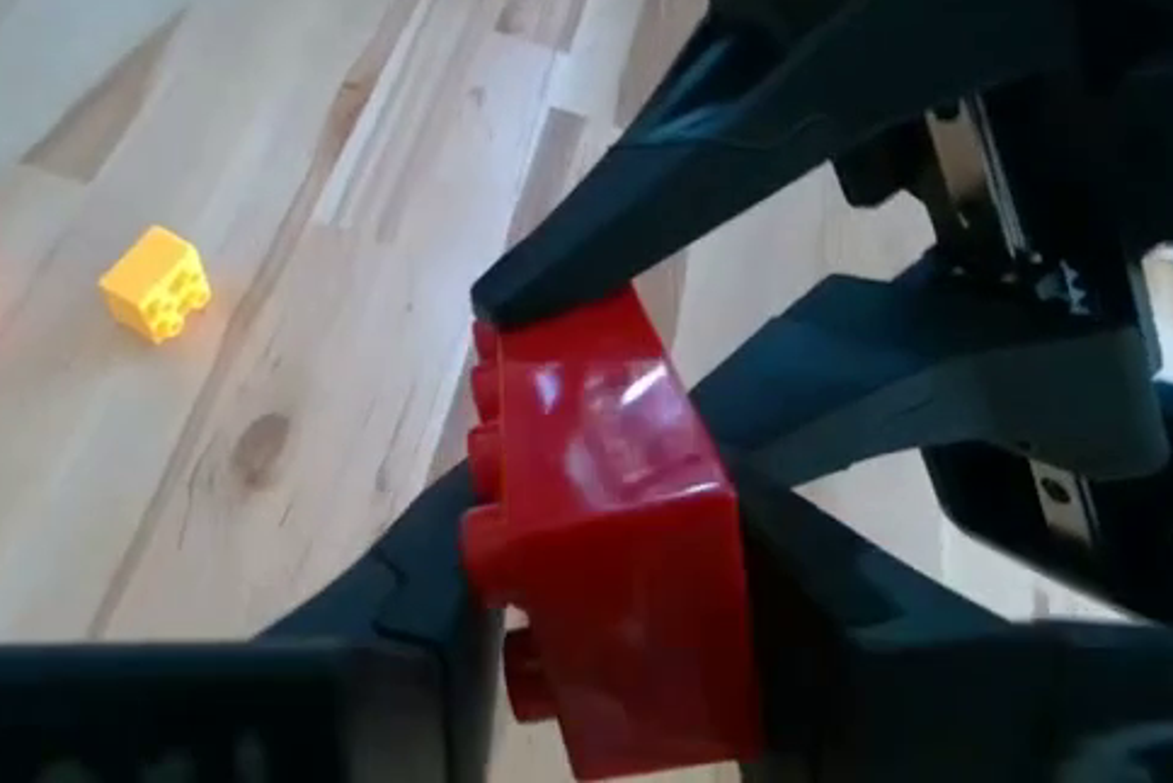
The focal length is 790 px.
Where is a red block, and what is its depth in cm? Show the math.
Pixel: (599, 532)
Edge pixels: (464, 555), (737, 516)
Size in pixels = √((737 − 464)² + (555 − 516)²) = 276 px
True size ≈ 2.5 cm
Depth = focal length × true size / size in pixels = 790 × 2.5 / 276 = 7.2 cm
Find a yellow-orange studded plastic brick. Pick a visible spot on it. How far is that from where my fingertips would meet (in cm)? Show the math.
Where the fingertips would meet: pixel (597, 482), depth ≈ 10.9 cm
Yellow-orange studded plastic brick: pixel (153, 284), depth ≈ 29.4 cm
Ahead = object depth − fingertip depth = 29.4 − 10.9 = 18.5 cm
Right of the fingertips ≈ -14.9 cm
Down from the fingertips ≈ -4.3 cm
Distance = √(ahead² + right² + down²) = √(18.5² + (-14.9)² + (-4.3)²) = 24.1 cm
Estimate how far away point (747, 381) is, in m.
0.13
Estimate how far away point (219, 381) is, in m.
0.31
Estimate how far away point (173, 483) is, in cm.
29.2
